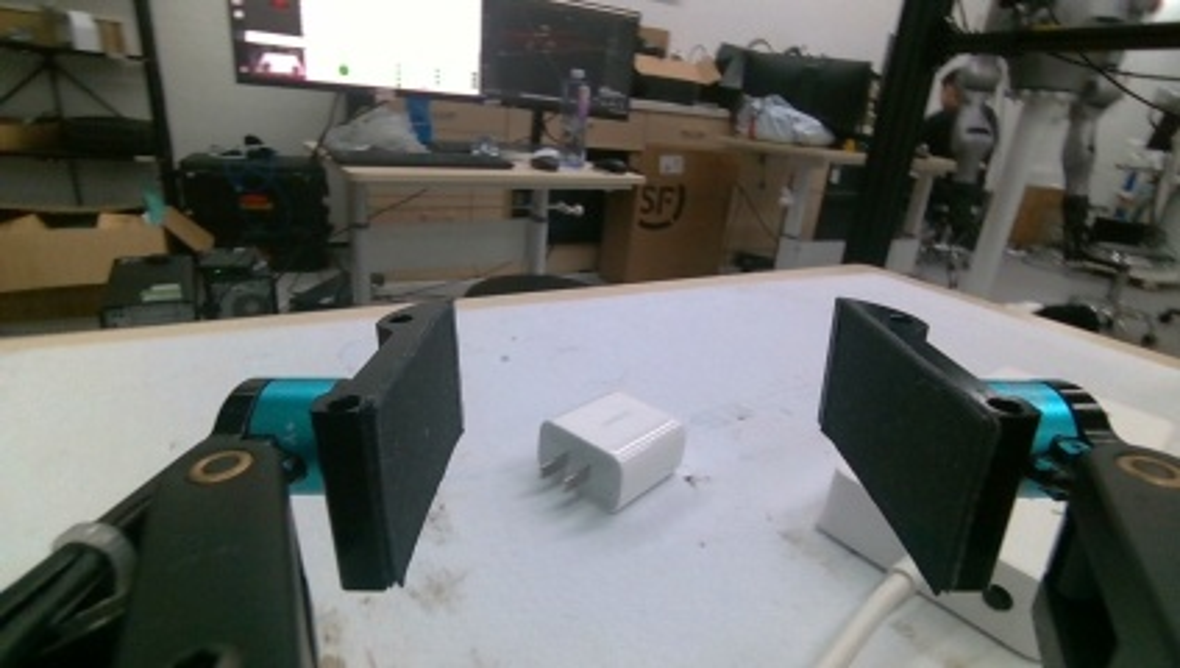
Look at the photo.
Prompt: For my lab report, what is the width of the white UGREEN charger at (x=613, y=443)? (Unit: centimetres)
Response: 5.7

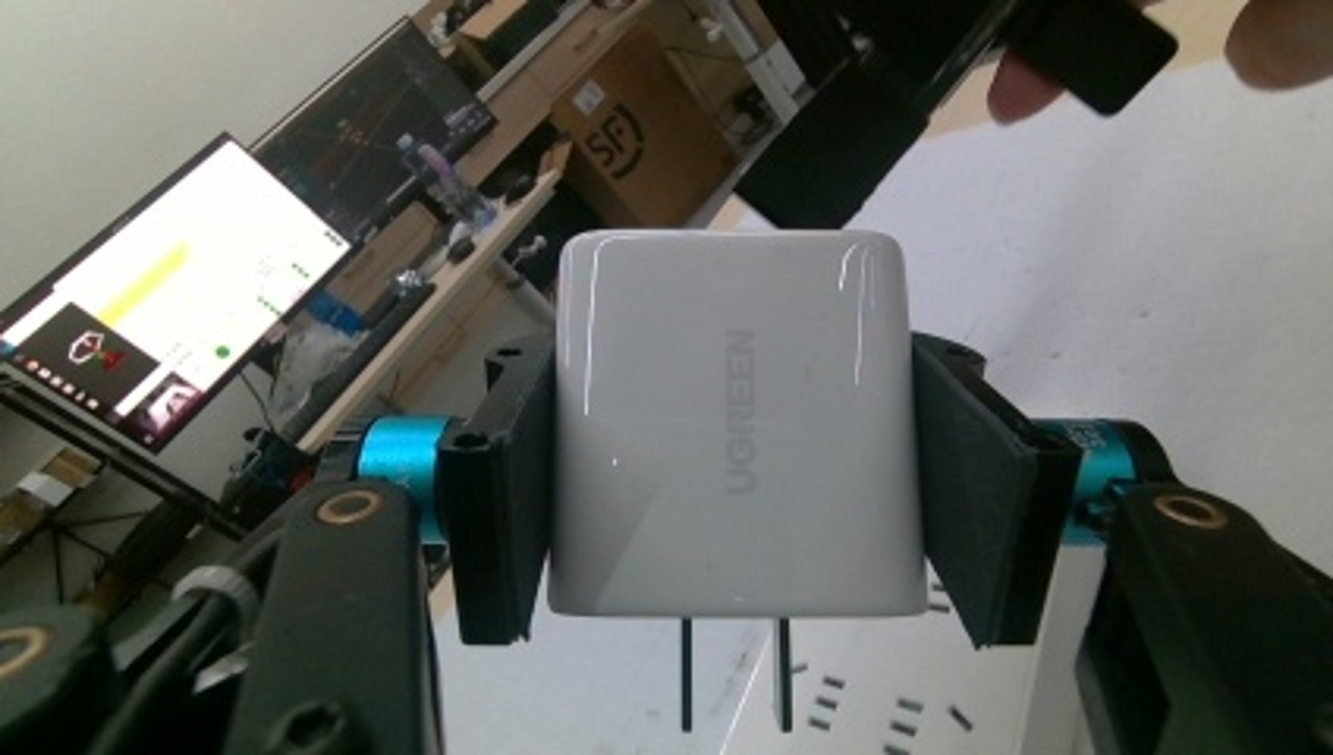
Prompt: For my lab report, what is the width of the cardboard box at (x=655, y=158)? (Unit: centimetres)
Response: 65.9

